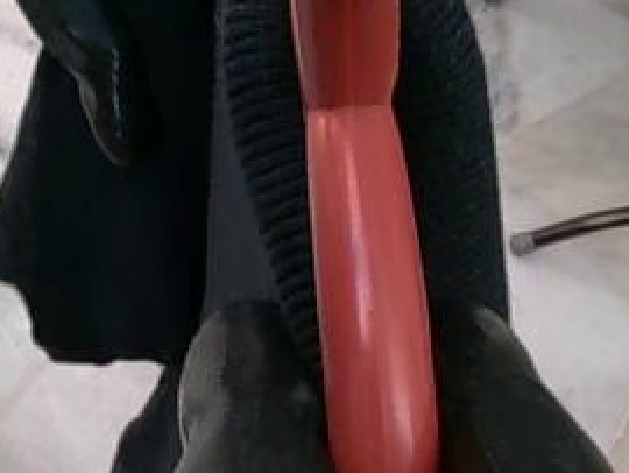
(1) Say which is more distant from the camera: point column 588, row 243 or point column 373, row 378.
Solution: Point column 588, row 243.
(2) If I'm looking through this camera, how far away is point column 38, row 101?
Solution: About 29.8 centimetres.
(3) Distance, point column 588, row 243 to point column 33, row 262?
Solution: About 91.1 centimetres.
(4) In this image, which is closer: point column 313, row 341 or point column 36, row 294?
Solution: Point column 313, row 341.
